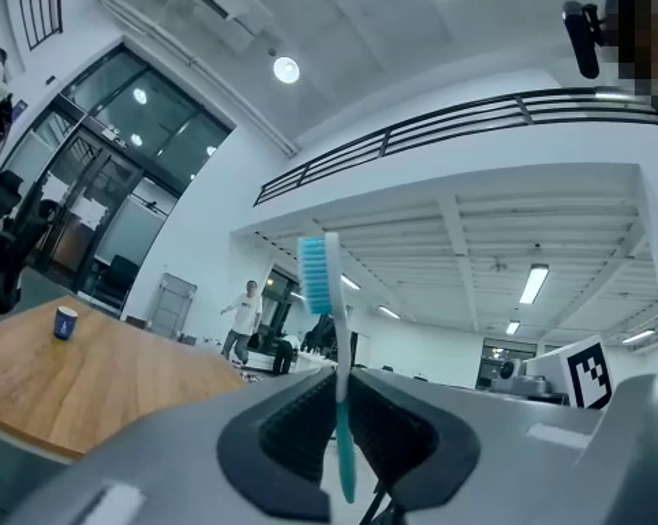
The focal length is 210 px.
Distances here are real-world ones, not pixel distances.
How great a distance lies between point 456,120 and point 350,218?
5.827 feet

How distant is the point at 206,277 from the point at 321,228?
2.531 metres

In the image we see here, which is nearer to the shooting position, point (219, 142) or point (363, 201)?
point (363, 201)

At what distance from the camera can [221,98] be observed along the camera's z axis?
371.2 cm

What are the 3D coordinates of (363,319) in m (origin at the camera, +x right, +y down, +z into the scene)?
(1.213, 2.015, 6.948)

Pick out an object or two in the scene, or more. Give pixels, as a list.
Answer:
- cup (66, 321)
- toothbrush (317, 281)

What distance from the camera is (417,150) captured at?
1631 mm

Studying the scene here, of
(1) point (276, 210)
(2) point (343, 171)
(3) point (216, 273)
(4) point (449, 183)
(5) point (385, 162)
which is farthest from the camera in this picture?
(3) point (216, 273)

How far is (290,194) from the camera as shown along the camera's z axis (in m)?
2.923

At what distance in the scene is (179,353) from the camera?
92.8cm

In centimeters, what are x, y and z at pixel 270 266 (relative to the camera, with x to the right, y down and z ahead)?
(-139.4, 9.4, 485.0)

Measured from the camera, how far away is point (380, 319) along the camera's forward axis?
6.922 meters

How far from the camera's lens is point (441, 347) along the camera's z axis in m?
5.432

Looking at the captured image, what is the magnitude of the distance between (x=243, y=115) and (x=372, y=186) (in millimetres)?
4364

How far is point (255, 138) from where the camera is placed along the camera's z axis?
447.2cm

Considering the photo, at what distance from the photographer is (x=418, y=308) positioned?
541.3 centimetres

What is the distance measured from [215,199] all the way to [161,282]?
6.338ft

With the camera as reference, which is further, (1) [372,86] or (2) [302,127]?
(2) [302,127]
